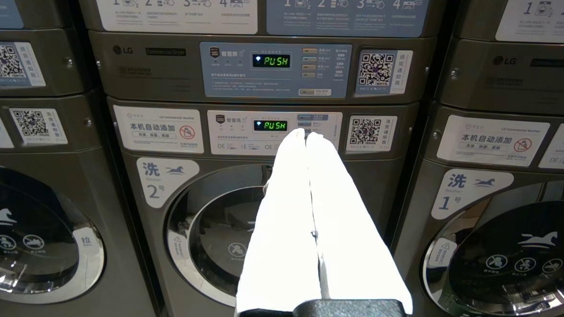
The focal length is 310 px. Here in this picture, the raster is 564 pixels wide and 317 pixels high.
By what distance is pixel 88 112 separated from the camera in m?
0.70

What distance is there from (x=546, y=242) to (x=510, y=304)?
0.776 feet

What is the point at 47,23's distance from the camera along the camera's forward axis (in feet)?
1.94

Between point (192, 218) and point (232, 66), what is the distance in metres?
0.41

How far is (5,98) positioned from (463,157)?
0.97 m

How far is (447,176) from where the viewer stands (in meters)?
0.72

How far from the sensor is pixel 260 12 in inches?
21.76

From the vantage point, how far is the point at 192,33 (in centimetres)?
57.3

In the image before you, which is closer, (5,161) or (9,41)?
(9,41)

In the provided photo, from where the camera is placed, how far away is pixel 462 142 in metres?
0.68

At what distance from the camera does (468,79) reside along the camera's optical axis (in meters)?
0.62

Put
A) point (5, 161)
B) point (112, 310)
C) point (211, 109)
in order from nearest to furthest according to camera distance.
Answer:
1. point (211, 109)
2. point (5, 161)
3. point (112, 310)

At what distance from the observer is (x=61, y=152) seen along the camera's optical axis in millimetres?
720

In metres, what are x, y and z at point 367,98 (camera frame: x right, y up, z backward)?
(0.173, 0.121, -0.647)

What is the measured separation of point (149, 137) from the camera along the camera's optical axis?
0.69 m

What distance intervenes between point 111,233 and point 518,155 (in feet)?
3.33

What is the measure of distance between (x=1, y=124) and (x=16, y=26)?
0.742ft

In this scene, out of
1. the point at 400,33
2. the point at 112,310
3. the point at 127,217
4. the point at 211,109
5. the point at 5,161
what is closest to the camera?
the point at 400,33

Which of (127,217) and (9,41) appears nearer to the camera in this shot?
(9,41)

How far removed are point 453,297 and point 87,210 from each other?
104.9 cm

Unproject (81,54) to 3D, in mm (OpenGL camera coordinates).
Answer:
(-411, 214, -647)

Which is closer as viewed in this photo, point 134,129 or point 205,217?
point 134,129

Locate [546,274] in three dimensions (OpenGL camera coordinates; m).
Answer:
(0.729, -0.320, -0.876)
